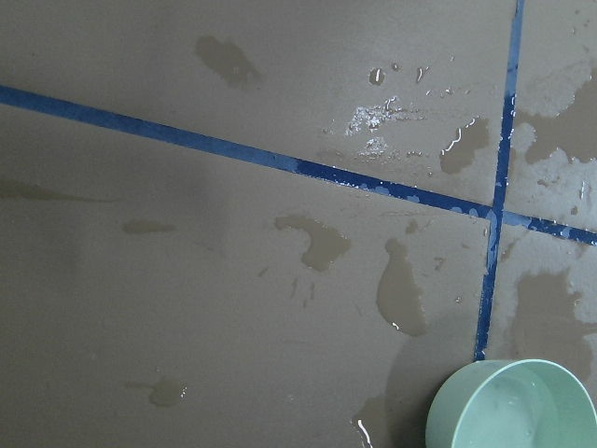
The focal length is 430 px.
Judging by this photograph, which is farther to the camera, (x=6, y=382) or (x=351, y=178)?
(x=351, y=178)

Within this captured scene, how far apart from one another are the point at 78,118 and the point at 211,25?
0.098 m

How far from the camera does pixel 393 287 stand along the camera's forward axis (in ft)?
0.985

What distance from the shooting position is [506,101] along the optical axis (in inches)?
13.24

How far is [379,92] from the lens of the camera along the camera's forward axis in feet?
0.997

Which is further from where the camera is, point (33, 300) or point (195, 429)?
point (195, 429)

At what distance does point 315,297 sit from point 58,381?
0.155m

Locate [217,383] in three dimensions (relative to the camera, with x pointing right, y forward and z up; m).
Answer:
(-0.049, 0.263, -0.095)

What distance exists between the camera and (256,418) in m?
0.269

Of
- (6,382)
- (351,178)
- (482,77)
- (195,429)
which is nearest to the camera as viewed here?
(6,382)

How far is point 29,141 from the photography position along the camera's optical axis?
238 millimetres

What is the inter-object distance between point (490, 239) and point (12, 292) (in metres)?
0.313

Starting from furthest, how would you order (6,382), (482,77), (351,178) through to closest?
(482,77)
(351,178)
(6,382)

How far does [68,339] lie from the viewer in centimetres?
24.0

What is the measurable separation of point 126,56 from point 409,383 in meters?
0.277

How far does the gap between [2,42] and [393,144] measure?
243 millimetres

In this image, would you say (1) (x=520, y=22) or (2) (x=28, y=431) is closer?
(2) (x=28, y=431)

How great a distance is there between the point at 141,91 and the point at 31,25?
6.7 centimetres

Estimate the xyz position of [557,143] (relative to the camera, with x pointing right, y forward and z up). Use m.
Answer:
(0.209, 0.350, 0.067)

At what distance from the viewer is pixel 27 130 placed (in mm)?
238

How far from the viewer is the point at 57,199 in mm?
241

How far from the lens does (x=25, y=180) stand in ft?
0.776

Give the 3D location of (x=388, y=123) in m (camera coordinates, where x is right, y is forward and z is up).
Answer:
(0.063, 0.305, 0.072)
